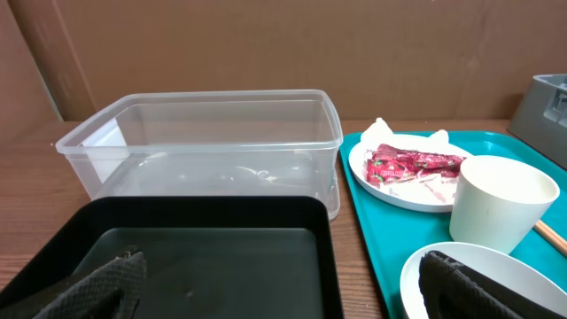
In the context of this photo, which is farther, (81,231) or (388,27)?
(388,27)

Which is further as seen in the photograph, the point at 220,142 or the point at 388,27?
the point at 388,27

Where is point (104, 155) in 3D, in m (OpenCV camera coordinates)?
(-0.191, -0.005, 0.303)

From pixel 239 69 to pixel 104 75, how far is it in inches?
11.48

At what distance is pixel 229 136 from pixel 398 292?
33.3cm

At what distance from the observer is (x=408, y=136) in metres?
0.476

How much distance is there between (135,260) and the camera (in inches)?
3.54

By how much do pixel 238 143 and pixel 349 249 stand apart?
26.0cm

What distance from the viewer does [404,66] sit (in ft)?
1.824

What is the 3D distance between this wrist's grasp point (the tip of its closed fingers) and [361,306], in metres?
0.200

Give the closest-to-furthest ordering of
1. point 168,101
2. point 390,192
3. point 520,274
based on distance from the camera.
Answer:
point 520,274 → point 390,192 → point 168,101

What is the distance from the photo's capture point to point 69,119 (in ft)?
2.169

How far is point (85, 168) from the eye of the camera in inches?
12.62

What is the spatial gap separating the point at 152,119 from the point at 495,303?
0.488 m

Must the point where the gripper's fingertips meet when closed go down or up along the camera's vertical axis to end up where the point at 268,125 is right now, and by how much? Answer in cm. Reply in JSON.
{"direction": "up", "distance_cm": 9.1}

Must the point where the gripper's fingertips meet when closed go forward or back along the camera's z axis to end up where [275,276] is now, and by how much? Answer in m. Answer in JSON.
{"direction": "forward", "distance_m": 0.186}

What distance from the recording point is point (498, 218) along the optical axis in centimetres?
25.2

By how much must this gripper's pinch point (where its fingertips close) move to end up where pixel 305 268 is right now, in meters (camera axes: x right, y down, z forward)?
(0.021, 0.075, 0.193)

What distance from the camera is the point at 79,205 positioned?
38.9 cm

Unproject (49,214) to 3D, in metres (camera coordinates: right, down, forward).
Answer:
(-0.308, 0.071, 0.373)

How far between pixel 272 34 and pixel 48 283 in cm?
48.6

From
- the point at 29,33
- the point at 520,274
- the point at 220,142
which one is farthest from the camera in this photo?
the point at 29,33

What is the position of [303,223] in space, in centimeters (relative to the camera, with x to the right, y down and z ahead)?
(2.1, 7.3, 33.1)

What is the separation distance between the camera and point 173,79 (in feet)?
1.951

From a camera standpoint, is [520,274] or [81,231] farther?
[81,231]

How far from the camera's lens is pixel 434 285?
87mm

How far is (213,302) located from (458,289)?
9.09 inches
